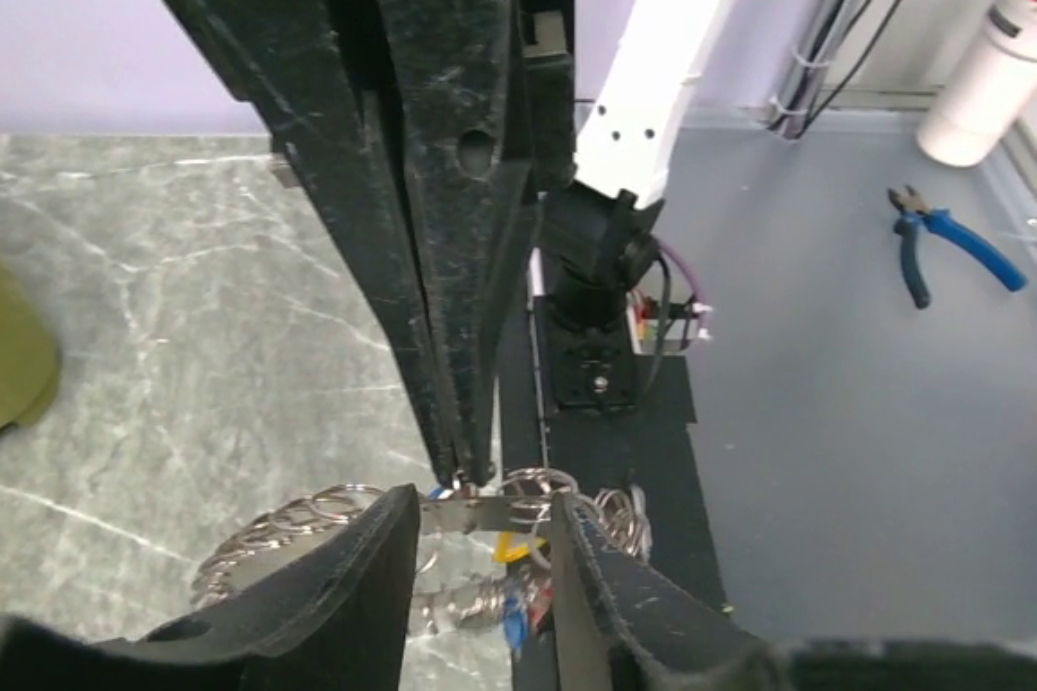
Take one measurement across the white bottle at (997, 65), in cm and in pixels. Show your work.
Actual size ≈ 7.5 cm
Endpoints: (970, 45), (1033, 91)
Size in the image = √((1033 − 970)² + (91 − 45)²) = 78 px
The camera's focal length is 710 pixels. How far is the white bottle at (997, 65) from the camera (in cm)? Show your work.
Distance from the camera = focal length × actual size ÷ size in the image = 710 × 7.5 ÷ 78 = 68.3 cm
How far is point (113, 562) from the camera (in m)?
0.485
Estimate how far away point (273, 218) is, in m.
0.658
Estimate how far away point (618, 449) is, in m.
0.548
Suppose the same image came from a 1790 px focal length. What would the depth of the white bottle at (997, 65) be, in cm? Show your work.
Distance from the camera = focal length × actual size ÷ size in the image = 1790 × 7.5 ÷ 78 = 172.1 cm
